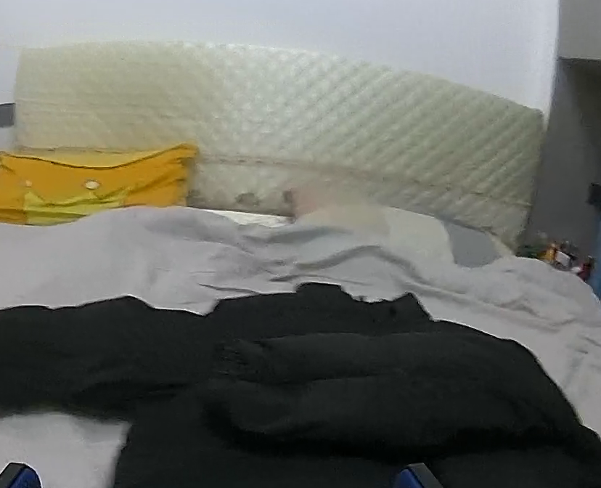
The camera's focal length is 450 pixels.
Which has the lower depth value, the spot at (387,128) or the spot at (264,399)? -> the spot at (264,399)
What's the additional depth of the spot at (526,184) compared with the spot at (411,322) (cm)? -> 76.7cm
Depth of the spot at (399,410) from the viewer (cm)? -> 39.5cm
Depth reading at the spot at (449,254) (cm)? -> 111.1cm
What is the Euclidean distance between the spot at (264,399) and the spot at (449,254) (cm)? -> 84.2cm
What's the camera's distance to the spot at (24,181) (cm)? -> 108.4cm
